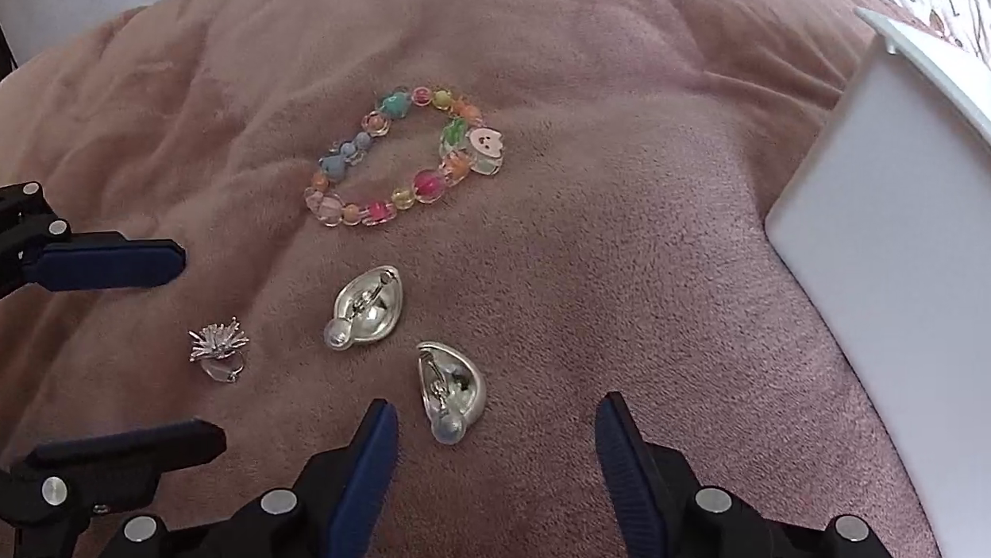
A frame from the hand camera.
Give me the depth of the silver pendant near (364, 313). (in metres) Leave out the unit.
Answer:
0.140
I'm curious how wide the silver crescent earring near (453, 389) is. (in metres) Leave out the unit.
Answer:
0.018
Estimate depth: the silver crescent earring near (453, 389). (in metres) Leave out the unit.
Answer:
0.130
